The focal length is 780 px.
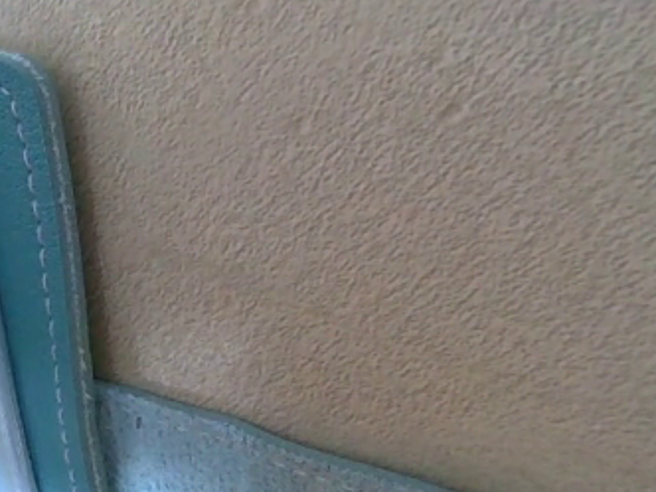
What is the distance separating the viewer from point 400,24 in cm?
6.8

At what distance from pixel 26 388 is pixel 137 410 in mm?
14

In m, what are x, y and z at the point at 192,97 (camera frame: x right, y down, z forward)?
(-0.014, -0.015, 0.078)

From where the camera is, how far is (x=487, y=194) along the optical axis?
7.1 cm

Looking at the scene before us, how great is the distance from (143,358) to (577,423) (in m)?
0.050

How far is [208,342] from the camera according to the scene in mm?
89

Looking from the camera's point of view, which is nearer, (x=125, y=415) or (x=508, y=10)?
(x=508, y=10)

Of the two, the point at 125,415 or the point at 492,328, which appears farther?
the point at 125,415

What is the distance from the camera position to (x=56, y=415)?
0.094m

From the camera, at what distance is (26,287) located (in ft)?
0.291

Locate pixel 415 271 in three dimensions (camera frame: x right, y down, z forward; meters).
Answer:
(0.008, 0.003, 0.076)

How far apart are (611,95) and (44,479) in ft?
0.269

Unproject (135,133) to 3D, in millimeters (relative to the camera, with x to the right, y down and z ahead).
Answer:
(-21, -12, 82)

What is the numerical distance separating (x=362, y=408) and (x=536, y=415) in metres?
0.018

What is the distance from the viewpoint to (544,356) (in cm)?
7.5

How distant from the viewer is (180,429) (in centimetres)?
9.4

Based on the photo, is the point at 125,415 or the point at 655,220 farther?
the point at 125,415

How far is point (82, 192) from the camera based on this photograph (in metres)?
0.088

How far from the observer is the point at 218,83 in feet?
0.251
